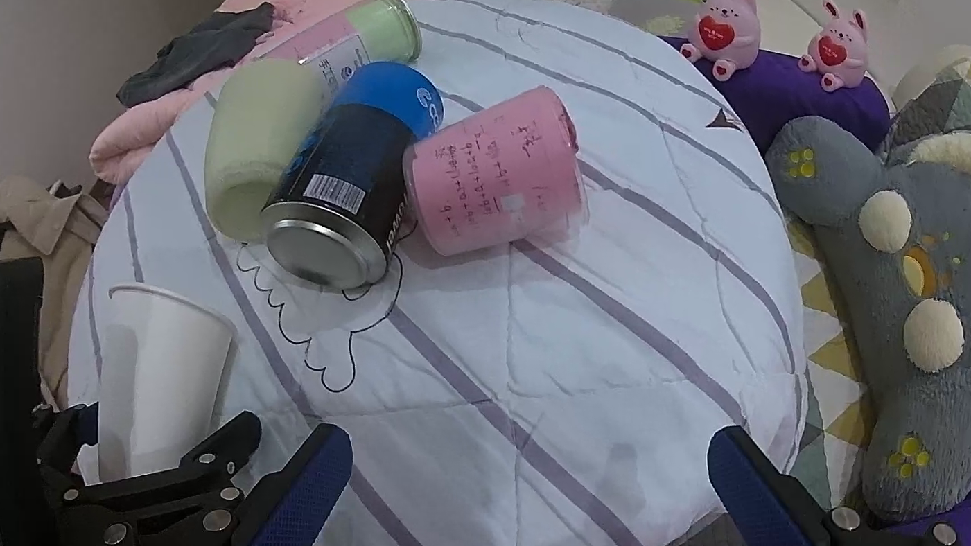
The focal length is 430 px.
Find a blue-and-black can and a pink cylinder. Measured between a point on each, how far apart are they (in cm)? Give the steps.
Blue-and-black can: pixel (333, 216), depth ~ 15.3 cm
Pink cylinder: pixel (498, 176), depth ~ 15.9 cm
Offset across the image ~ 6.7 cm
Depth offset = 15.9 - 15.3 = 0.6 cm
Total distance = sqrt(offset across the image**2 + depth offset**2) = sqrt(6.7**2 + 0.6**2) = 6.7 cm
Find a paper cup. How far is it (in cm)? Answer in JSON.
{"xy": [167, 348], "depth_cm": 13.1}
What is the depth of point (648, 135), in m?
0.24
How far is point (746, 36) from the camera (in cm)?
46.2
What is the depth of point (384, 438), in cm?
16.1
